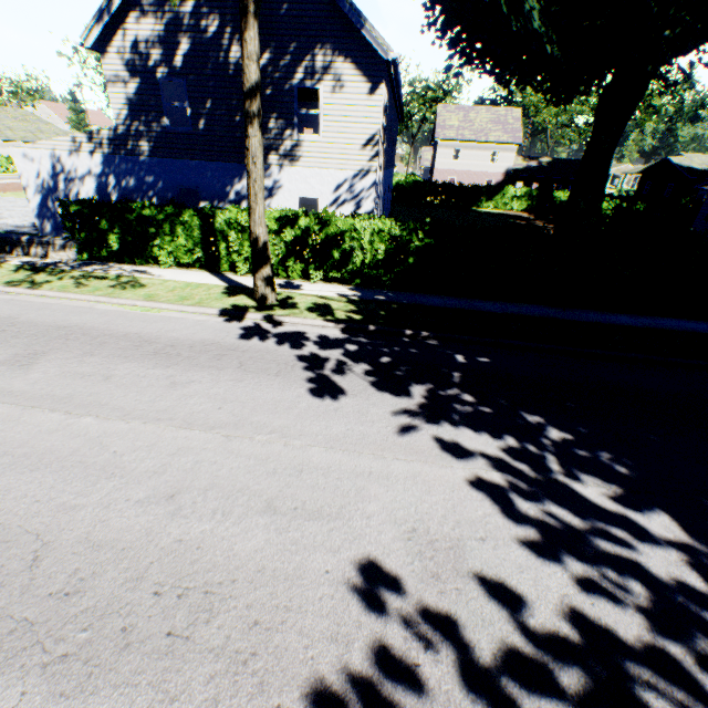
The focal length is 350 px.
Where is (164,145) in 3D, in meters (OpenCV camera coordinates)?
(-7.39, -8.12, 13.78)

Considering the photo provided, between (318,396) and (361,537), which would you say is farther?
(318,396)

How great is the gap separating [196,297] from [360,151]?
7991 millimetres

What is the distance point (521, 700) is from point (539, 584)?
1.11m

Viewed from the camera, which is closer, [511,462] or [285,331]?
[511,462]

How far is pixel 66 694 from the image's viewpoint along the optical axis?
2834 mm

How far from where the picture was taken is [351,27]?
1139 centimetres

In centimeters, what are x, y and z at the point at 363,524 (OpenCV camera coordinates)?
(11, 207, 429)

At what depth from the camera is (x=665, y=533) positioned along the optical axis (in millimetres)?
4410

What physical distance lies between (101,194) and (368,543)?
17840 mm

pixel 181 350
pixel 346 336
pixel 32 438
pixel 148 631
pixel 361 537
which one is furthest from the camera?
pixel 346 336

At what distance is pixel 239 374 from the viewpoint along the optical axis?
7.04m

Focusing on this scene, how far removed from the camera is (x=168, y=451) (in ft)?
16.9

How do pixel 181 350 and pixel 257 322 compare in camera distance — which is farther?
pixel 257 322

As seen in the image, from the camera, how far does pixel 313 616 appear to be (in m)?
3.41

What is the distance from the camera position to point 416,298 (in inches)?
448

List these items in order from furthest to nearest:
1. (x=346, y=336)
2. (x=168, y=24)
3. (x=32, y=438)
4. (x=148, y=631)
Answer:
1. (x=168, y=24)
2. (x=346, y=336)
3. (x=32, y=438)
4. (x=148, y=631)

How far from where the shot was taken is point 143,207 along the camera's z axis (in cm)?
1273

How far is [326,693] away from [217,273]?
11.9 meters

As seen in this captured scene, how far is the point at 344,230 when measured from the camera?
37.0ft

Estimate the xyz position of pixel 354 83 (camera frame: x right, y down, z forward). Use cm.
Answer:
(2, -922, 1207)

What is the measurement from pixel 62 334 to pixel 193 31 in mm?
11253

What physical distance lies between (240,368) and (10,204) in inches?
1105
